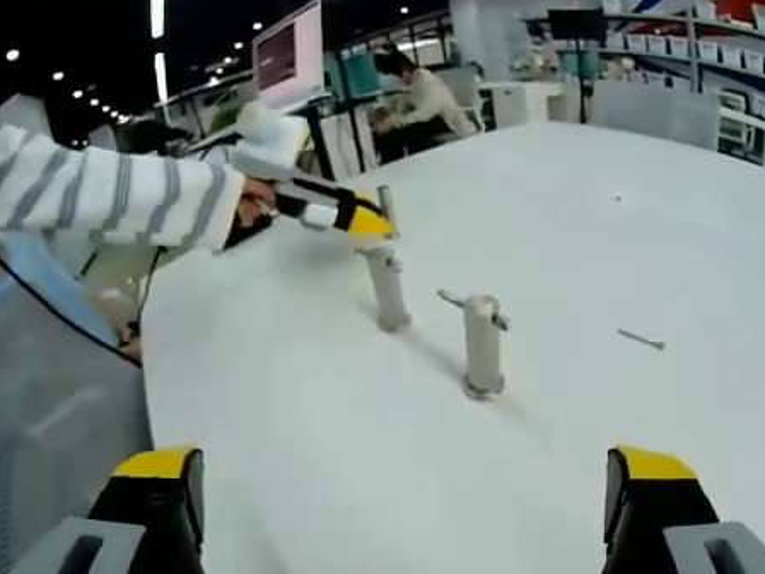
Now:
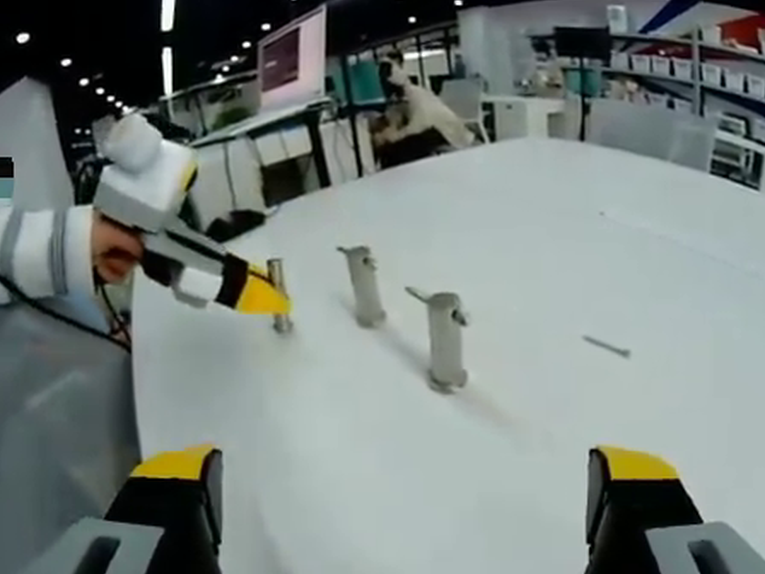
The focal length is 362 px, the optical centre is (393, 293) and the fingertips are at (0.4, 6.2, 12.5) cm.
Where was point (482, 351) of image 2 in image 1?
[516, 352]
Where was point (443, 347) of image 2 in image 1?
[480, 352]
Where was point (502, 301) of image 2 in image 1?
[532, 297]
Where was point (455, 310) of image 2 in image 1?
[494, 313]
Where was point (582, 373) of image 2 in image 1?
[619, 369]
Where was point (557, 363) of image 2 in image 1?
[592, 360]
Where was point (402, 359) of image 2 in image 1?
[433, 365]
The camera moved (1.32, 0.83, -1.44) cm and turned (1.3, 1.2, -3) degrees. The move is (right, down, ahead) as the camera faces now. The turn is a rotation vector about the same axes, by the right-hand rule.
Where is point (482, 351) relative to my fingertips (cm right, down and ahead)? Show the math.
Match in image 1: (516, 352)
Lens distortion: too large to triangulate
Depth by eye: about 25.7 cm
Right of the camera: about 6.5 cm
Down from the camera: about 4.2 cm
Offset = (right, down, depth) - fingertips = (6.5, 4.2, 25.7) - (0.4, 6.2, 12.5) = (6.1, -2.0, 13.2) cm
Between the fingers? no
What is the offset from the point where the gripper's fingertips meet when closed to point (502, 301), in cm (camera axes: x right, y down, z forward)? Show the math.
Match in image 1: (532, 297)
Lens distortion: too large to triangulate
Depth by eye: about 30.6 cm
Right of the camera: about 9.5 cm
Down from the camera: about 0.7 cm
Offset = (right, down, depth) - fingertips = (9.5, 0.7, 30.6) - (0.4, 6.2, 12.5) = (9.1, -5.5, 18.1) cm
Between the fingers? no
